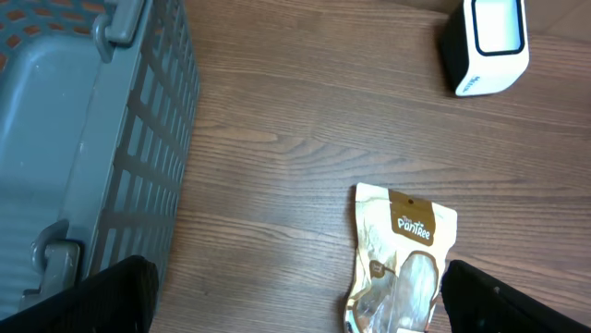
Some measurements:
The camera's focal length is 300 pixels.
> Which way should the gripper drift, right or left, to steer clear of the packet near (407, 226)?
left
> Poking the grey slatted basket near (99, 93) so it moves away from the image's vertical centre line: right or left side?
right
